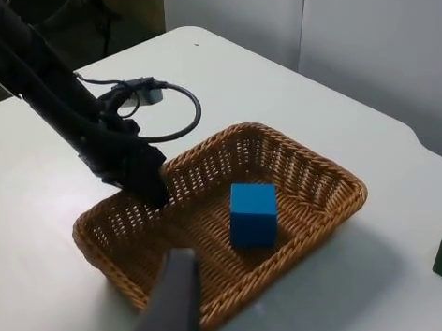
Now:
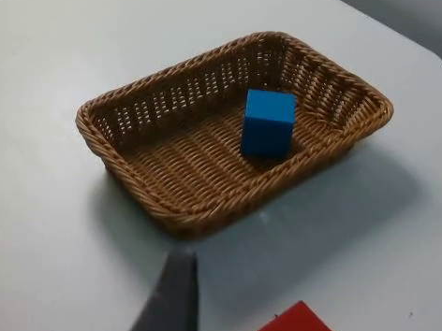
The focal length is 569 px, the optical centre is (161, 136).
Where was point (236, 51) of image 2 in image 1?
[216, 145]
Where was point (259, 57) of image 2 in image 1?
[239, 147]
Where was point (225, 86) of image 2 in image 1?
[209, 178]
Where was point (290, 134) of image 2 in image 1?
[276, 221]
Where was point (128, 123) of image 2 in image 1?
[122, 228]
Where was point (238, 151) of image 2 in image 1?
[228, 243]
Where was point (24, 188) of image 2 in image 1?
[30, 303]
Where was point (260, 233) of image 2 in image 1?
[257, 326]
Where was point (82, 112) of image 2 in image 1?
[78, 226]
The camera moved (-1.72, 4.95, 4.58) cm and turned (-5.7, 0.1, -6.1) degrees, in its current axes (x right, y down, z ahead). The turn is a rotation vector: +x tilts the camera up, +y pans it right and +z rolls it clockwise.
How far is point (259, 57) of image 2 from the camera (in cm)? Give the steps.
In image 1: (239, 147)
Lens distortion: small
Without the rotation = (239, 147) rotated by (5.7, -0.1, 6.1) degrees = (240, 99)
Disparity in y = 99 - 57 = 42 px
Pixels from centre = 99 - 136 = -37 px
Depth = (focal length * move down - pixels from centre * move ahead) / disparity = (569 * 4.95 - (-37) * 4.58) / 42 = (2816.55 - (-169.46)) / 42 = 2986.01 / 42 = 71.1 cm
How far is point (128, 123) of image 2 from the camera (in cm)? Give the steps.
In image 1: (122, 228)
Lens distortion: small
Without the rotation = (122, 228) rotated by (5.7, -0.1, 6.1) degrees = (115, 166)
Disparity in y = 166 - 123 = 43 px
Pixels from centre = 166 - 136 = 30 px
Depth = (focal length * move down - pixels from centre * move ahead) / disparity = (569 * 4.95 - 30 * 4.58) / 43 = (2816.55 - 137.4) / 43 = 2679.15 / 43 = 62.3 cm
